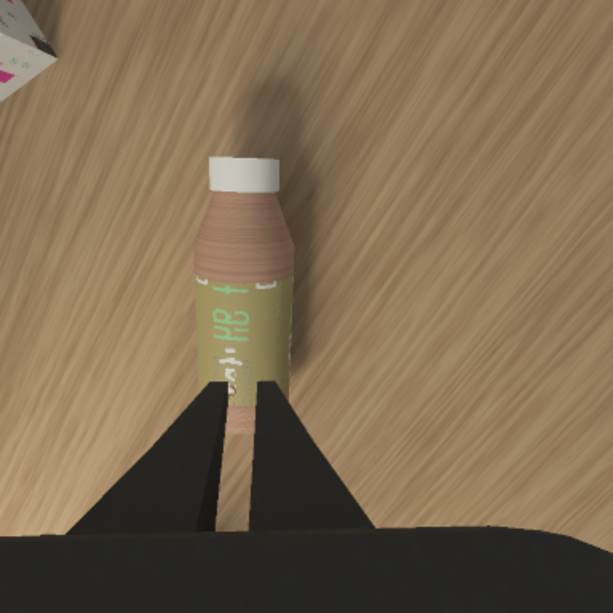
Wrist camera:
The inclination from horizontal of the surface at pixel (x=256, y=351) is 21°.
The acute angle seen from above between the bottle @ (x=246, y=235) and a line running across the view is 87°.
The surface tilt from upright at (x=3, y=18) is 0°.
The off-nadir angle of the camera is 18°.
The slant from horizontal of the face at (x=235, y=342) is 2°.
